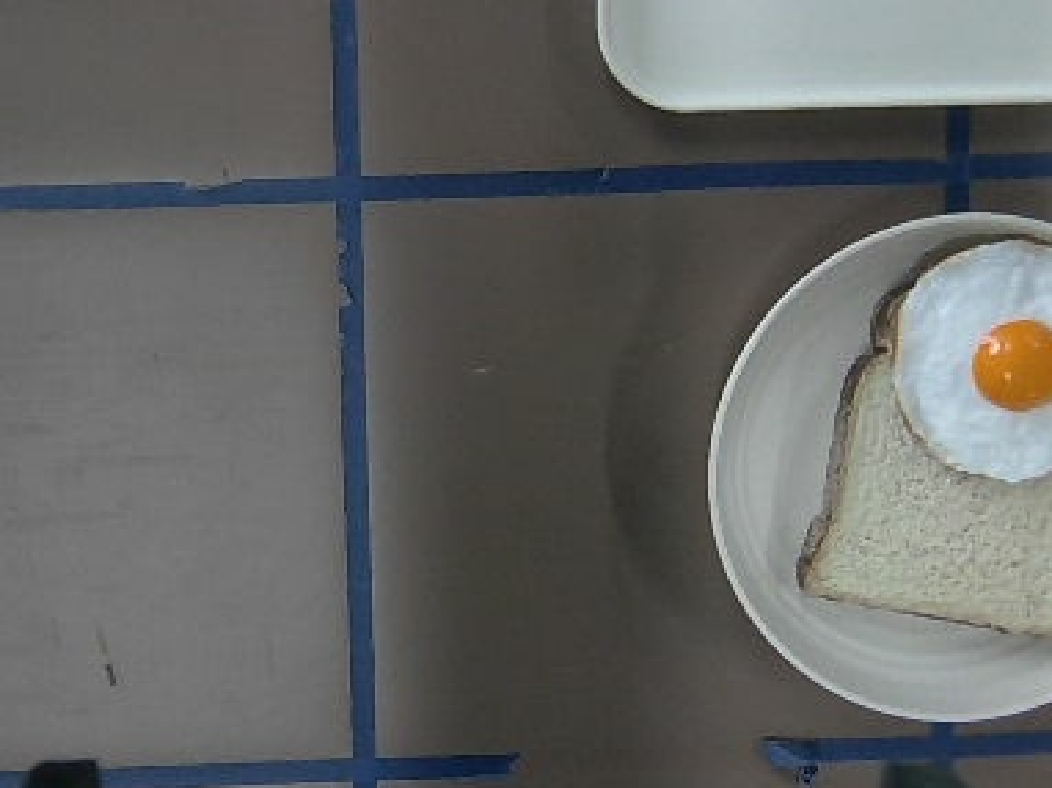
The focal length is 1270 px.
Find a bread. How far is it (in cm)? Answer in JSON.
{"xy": [915, 535], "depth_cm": 50.4}
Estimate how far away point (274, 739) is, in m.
0.531
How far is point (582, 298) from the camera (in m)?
0.512
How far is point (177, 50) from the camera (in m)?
0.500
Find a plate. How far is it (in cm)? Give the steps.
Location: (915, 668)
Opposite edges: (962, 213), (962, 720)
Size in pixels = 720 - 213 = 507 px
Real size ≈ 20.2 cm
Depth = focal length * real size / size in pixels = 1270 * 20.2 / 507 = 50.6 cm
